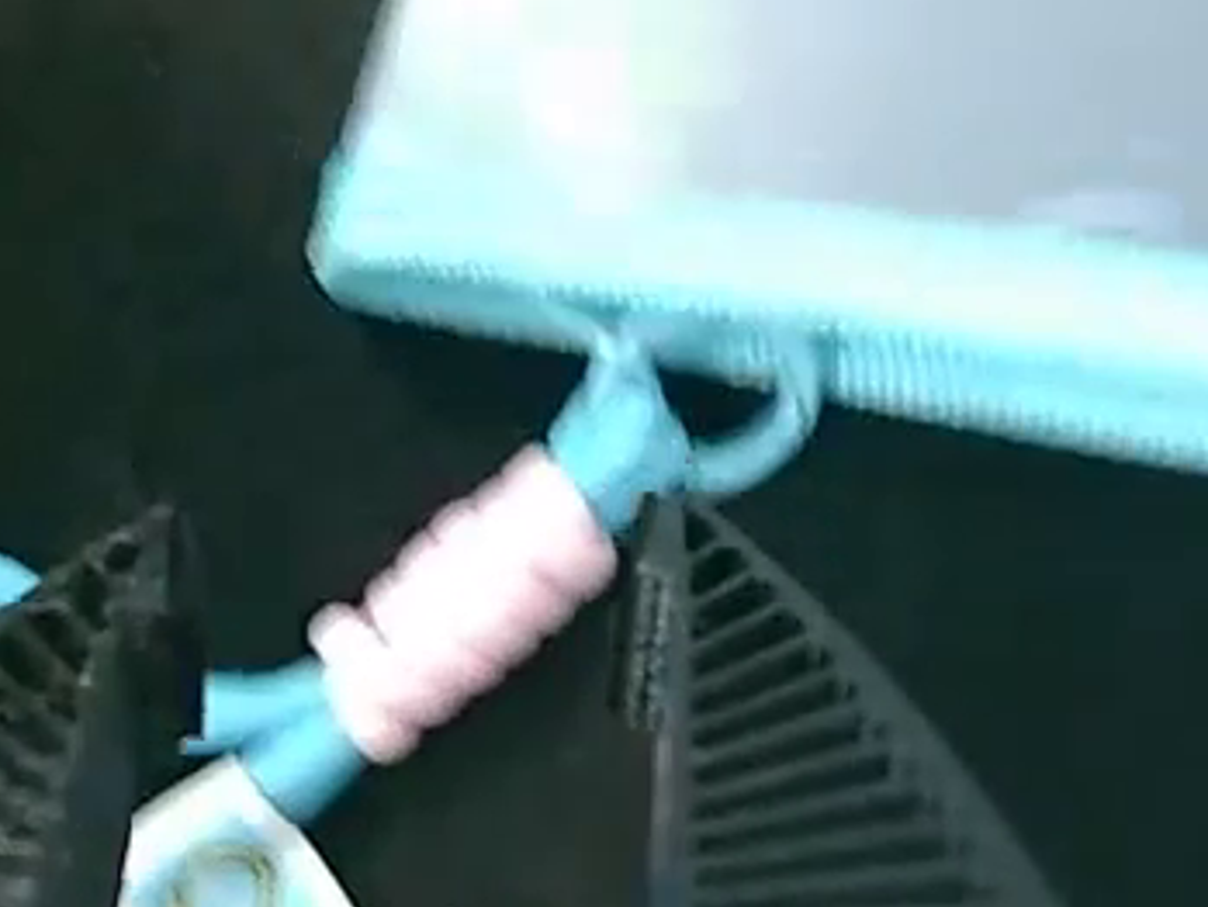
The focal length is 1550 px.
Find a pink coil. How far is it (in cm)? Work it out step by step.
Pixel: (503, 569)
Opposite edges: (334, 706), (583, 502)
Size in the image = sqrt((583 - 334)^2 + (706 - 502)^2) = 322 px
True size: about 3.3 cm
Depth = focal length * true size / size in the image = 1550 * 3.3 / 322 = 15.9 cm
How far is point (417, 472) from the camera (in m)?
0.180
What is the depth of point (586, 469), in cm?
15.6
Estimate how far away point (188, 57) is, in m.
0.207
